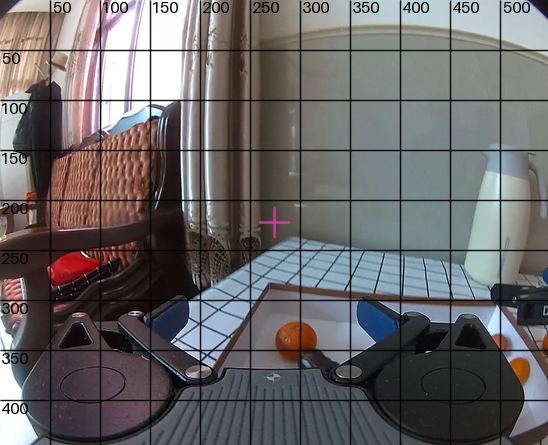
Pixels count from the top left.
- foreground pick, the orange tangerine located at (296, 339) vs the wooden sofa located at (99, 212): the orange tangerine
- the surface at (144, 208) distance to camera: 66.9 cm
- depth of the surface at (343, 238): 61.6 cm
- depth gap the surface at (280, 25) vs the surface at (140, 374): 49.1 cm
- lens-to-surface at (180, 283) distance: 71.8 cm
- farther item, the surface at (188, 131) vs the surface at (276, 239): the surface at (276, 239)
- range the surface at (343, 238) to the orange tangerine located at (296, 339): 42.0 cm
